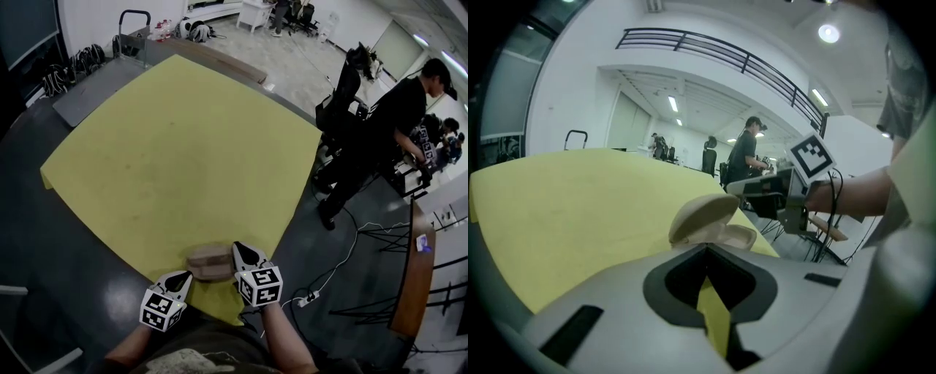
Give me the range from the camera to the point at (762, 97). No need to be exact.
1.7 metres

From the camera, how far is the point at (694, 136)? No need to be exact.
5.2 metres

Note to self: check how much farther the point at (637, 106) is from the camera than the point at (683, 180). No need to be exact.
3.1 metres

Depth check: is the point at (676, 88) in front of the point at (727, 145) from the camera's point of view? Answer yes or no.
yes

